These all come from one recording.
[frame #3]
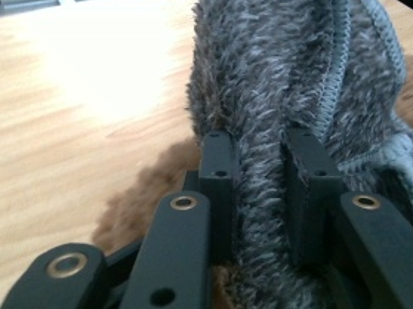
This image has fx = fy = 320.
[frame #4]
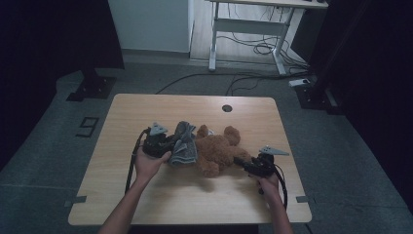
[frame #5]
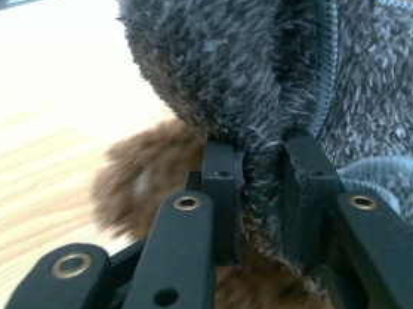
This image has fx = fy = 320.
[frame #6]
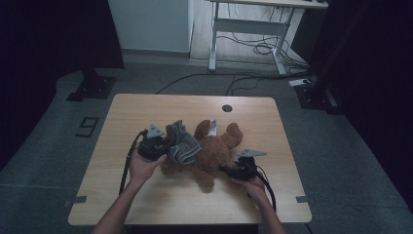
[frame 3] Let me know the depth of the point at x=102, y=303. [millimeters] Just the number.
61
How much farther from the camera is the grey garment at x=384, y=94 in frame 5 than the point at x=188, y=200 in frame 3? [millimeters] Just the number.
53
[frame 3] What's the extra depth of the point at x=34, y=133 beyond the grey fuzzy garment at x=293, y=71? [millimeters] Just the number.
159
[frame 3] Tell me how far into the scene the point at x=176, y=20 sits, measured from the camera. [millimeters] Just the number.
390
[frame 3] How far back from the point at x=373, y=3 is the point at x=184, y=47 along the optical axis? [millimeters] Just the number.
242
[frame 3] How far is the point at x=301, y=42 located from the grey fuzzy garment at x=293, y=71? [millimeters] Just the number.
11
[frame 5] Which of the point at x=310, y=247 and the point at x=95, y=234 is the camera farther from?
point at x=95, y=234
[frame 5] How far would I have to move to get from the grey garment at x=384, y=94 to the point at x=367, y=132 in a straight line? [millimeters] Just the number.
21
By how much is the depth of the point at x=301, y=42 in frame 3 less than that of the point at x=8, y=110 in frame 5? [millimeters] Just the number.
178
